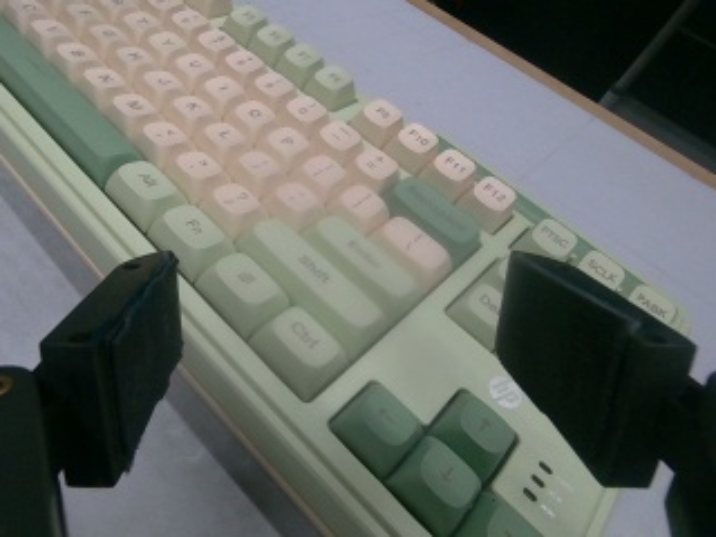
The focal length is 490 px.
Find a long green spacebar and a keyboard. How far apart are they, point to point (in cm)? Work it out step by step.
Long green spacebar: pixel (83, 130), depth ≈ 16.1 cm
Keyboard: pixel (184, 130), depth ≈ 17.8 cm
Offset across the image ≈ 3.0 cm
Depth offset = 17.8 − 16.1 = 1.7 cm
Total distance = √(offset across the image² + depth offset²) = √(3.0² + 1.7²) = 3.4 cm
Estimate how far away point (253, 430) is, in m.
0.125
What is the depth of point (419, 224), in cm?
17.2
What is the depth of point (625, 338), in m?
0.070
